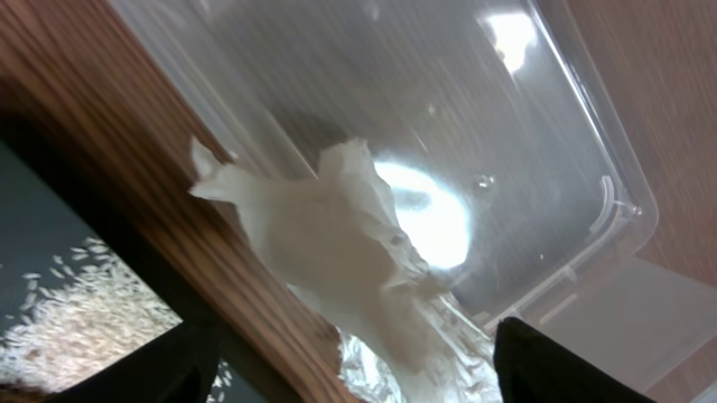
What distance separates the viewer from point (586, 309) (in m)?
0.266

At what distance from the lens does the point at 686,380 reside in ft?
0.973

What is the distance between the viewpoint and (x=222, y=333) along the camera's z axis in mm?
220

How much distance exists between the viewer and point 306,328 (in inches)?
9.06

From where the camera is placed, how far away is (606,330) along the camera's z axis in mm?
273

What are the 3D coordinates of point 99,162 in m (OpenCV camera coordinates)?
(-0.140, -0.022, 0.194)

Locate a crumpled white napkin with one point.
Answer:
(336,246)

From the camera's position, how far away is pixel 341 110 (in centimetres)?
21.1

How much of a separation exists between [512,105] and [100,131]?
0.783 feet

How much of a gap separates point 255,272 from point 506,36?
0.210m

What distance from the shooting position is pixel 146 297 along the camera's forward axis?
20.5 centimetres

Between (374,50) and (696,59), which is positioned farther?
(696,59)

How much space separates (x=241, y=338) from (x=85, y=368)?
0.273ft

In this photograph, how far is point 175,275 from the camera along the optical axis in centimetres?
20.9

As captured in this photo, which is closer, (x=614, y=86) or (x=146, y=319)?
(x=146, y=319)

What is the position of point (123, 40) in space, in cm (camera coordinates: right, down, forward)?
(-12.3, -8.4, 18.6)

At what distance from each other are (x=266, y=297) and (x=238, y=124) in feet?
0.340
